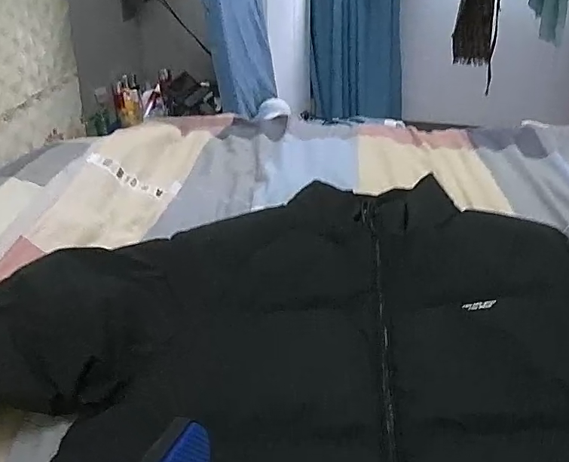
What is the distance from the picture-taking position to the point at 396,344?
408 mm

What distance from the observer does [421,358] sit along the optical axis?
0.39 metres

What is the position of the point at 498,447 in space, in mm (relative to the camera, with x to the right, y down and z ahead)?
(153, 160, 288)

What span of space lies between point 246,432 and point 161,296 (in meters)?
0.20

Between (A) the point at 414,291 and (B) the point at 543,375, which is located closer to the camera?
(B) the point at 543,375

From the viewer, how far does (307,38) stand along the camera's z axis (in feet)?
6.36

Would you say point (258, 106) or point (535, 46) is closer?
point (258, 106)

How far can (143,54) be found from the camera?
1436 millimetres

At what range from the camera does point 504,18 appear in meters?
1.87

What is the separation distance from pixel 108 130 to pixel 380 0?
4.295 feet

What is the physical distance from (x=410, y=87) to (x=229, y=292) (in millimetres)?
1961

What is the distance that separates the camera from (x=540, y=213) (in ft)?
1.97

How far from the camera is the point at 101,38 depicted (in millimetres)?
1206

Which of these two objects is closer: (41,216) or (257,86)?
(41,216)

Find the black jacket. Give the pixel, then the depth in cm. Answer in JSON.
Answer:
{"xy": [334, 365], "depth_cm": 39.0}

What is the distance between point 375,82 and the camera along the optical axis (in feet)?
6.84

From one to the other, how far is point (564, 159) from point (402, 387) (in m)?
0.61

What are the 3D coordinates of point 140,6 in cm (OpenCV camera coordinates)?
(-50.0, -71.8, 132.8)
